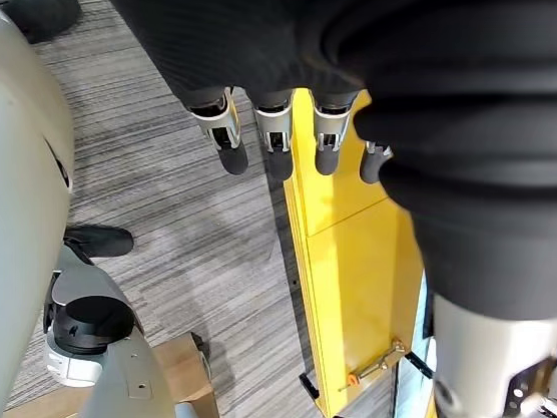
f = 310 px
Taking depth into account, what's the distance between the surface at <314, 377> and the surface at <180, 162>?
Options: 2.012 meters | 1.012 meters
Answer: 1.012 meters
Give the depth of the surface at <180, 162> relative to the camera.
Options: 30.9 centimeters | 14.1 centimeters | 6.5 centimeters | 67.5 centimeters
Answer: 67.5 centimeters
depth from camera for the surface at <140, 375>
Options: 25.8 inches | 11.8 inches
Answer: 11.8 inches
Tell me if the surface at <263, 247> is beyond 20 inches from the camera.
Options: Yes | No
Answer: Yes
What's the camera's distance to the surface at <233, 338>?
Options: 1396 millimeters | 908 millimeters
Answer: 908 millimeters
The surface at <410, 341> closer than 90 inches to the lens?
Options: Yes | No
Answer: Yes
